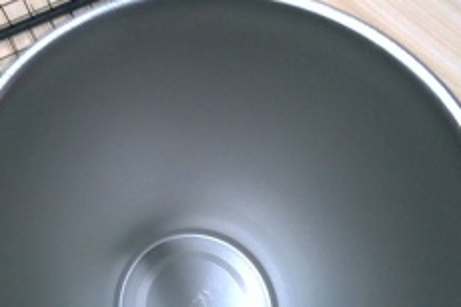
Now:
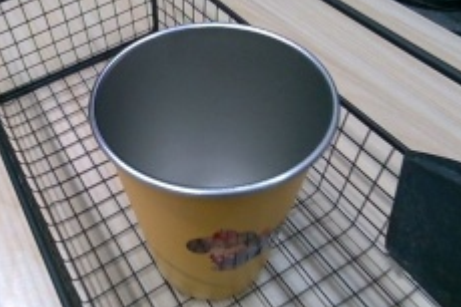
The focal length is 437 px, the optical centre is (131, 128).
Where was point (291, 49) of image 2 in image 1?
[370, 64]
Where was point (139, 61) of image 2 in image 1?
[67, 63]
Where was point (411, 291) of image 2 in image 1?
out of view
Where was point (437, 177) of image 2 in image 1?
on the gripper
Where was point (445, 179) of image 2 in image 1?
on the gripper
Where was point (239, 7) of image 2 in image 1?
out of view
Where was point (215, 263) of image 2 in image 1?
out of view
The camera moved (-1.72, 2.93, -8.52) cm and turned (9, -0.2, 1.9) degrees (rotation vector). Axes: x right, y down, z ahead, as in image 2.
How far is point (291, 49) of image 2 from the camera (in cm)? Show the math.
In image 1: (370, 64)
Lens distortion: small
With the camera's turn undone = (370, 64) rotated by (-9, 0.2, -1.9) degrees = (368, 125)
Shift in x = 368 - 291 = 77 px
Pixels from centre = 368 - 131 = 237 px
Depth = (focal length * move right - pixels from centre * move ahead) / shift = (437 * (-1.72) - 237 * (-8.52)) / 77 = (-751.64 - (-2019.24)) / 77 = 1267.6 / 77 = 16.5 cm
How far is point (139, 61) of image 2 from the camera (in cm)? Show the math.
In image 1: (67, 63)
Lens distortion: small
With the camera's turn undone = (67, 63) rotated by (-9, 0.2, -1.9) degrees = (68, 134)
Shift in y = 134 - 61 = 73 px
Pixels from centre = 134 - 128 = 6 px
Depth = (focal length * move down - pixels from centre * move ahead) / shift = (437 * 2.93 - 6 * (-8.52)) / 73 = (1280.41 - (-51.12)) / 73 = 1331.53 / 73 = 18.2 cm
